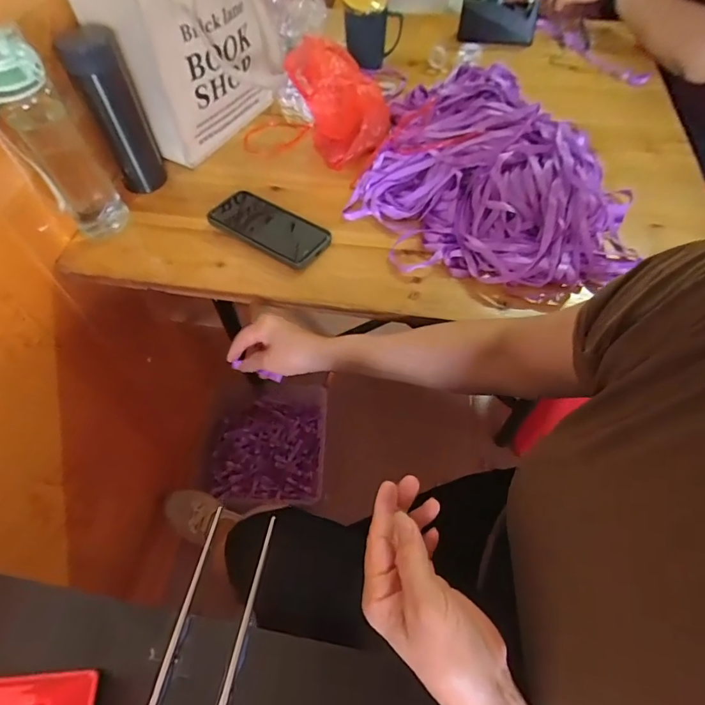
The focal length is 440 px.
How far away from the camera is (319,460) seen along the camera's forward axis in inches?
43.85

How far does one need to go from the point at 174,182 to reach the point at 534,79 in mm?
694

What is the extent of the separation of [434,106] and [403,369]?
406 mm

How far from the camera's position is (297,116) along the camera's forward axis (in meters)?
0.758

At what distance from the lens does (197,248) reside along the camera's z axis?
0.600 m

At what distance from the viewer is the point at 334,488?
1199 millimetres

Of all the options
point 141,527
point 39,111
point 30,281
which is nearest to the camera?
point 39,111

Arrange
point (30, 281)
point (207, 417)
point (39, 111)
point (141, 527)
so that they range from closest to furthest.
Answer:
point (39, 111)
point (30, 281)
point (141, 527)
point (207, 417)

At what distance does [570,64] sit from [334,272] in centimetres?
71.7

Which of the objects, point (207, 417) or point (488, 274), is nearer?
point (488, 274)

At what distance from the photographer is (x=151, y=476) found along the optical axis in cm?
102.5

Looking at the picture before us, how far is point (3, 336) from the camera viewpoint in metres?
0.522

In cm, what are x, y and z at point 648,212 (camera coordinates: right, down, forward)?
(40.7, -19.3, 60.7)

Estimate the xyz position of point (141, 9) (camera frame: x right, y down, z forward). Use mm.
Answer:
(-252, -410, 527)

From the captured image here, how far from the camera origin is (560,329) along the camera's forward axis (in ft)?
1.227

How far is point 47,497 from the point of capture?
622 millimetres

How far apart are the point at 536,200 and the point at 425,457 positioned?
2.848 feet

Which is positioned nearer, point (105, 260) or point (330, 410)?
point (105, 260)

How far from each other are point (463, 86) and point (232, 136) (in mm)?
370

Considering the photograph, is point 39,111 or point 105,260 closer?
point 39,111

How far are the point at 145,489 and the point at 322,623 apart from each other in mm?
678

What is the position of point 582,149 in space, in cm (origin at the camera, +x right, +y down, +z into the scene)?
(31.0, -27.4, 59.8)

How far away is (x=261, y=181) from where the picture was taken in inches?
26.44
